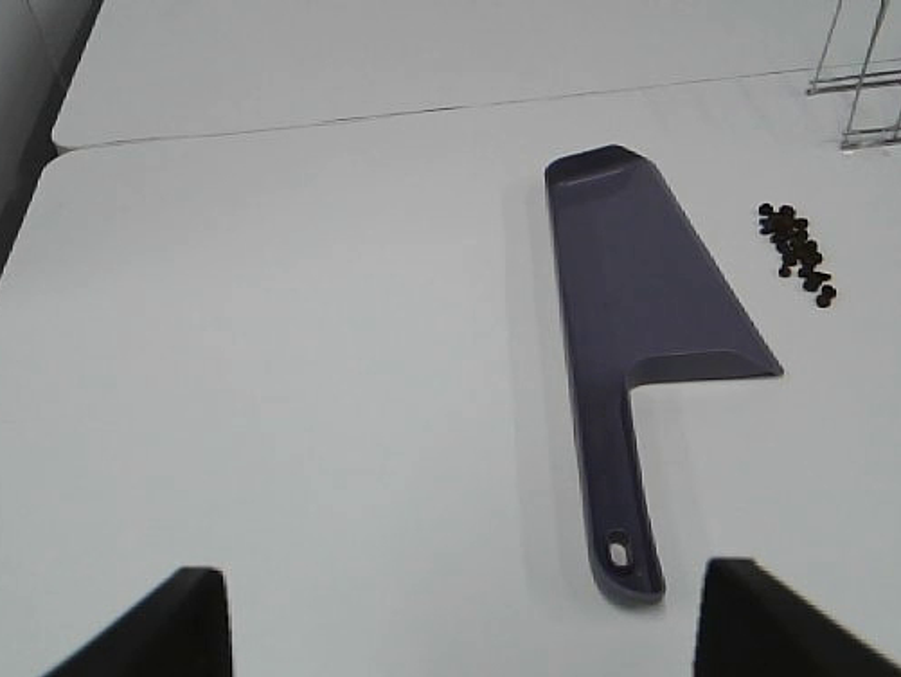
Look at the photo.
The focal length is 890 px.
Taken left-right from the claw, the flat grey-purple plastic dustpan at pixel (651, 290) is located 11.4 centimeters to the right.
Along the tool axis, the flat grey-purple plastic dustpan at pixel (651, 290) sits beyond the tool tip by 38.5 centimeters.
